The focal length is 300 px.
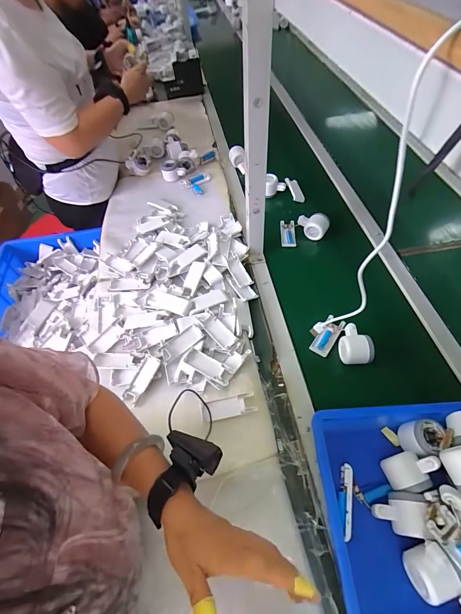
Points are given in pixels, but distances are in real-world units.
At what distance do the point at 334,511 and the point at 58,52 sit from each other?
3.581 feet

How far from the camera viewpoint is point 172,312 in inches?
26.22

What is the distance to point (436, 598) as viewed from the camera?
15.42 inches

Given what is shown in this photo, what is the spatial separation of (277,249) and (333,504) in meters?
0.632

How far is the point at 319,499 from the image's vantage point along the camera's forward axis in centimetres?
49.2

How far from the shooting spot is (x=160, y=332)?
0.655 metres

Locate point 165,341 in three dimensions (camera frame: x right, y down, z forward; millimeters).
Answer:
(-141, 75, 641)

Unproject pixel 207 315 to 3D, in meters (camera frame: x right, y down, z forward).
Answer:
(-0.050, 0.019, 0.664)

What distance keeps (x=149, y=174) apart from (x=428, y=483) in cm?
107.9

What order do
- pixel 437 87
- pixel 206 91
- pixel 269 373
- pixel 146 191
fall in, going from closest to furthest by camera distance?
pixel 437 87, pixel 269 373, pixel 146 191, pixel 206 91

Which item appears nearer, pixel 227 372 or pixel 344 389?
pixel 227 372

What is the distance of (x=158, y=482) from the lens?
342 millimetres

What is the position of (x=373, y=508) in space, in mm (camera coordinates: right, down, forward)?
(221, 310, 459)

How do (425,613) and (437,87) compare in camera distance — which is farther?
(425,613)

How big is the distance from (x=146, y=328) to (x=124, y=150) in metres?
0.631

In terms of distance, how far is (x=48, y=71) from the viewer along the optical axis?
647 millimetres

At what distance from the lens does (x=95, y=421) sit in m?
0.377

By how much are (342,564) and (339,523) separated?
5.1 cm

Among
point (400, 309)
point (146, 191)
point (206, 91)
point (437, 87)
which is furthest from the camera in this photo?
point (206, 91)

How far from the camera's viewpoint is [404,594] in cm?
41.1

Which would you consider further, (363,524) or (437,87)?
(363,524)

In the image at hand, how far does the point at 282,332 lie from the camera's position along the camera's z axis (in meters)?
0.663

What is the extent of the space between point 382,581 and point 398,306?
52.2cm
